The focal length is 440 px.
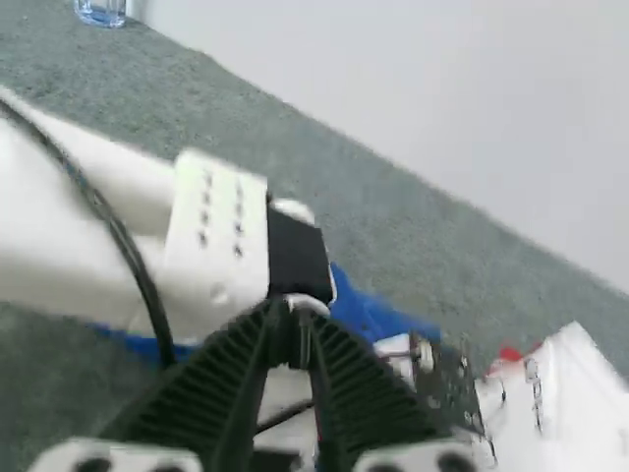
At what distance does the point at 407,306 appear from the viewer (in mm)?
424

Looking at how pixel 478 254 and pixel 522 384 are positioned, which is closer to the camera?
pixel 522 384

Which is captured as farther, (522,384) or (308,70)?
(308,70)

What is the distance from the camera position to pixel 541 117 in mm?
511

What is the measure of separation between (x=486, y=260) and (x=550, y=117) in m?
0.177

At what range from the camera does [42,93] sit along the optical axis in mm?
446

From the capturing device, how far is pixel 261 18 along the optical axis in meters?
0.569

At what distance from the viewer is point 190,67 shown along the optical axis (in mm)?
582

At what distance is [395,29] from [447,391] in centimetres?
45.5

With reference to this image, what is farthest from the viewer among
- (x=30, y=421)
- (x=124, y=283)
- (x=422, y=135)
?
(x=422, y=135)

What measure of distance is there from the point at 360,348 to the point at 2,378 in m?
0.261

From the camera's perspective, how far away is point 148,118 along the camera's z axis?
48.0cm

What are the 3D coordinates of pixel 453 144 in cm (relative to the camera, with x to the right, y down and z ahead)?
(16.6, -11.8, 56.6)

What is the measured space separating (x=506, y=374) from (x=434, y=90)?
0.347 meters

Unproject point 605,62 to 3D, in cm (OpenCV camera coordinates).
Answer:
(29.2, -18.0, 45.8)

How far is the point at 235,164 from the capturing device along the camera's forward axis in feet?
1.568

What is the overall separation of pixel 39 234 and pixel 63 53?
50.4cm

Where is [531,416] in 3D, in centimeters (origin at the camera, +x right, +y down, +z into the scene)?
(15.3, 13.3, 32.8)

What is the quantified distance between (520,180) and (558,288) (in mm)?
140

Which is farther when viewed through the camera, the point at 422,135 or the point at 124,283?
the point at 422,135

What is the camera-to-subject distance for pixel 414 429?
0.279 feet

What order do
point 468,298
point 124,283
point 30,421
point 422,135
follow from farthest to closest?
point 422,135 > point 468,298 > point 30,421 > point 124,283

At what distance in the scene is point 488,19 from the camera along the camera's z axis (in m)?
0.477
